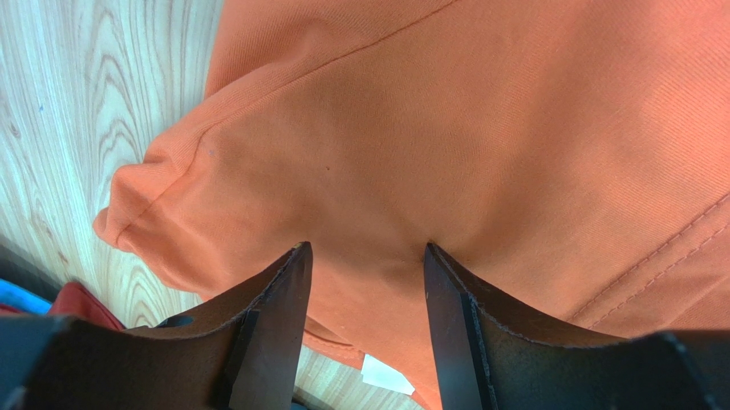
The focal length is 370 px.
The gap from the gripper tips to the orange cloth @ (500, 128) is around 7.0 centimeters.
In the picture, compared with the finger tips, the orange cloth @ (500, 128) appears higher.
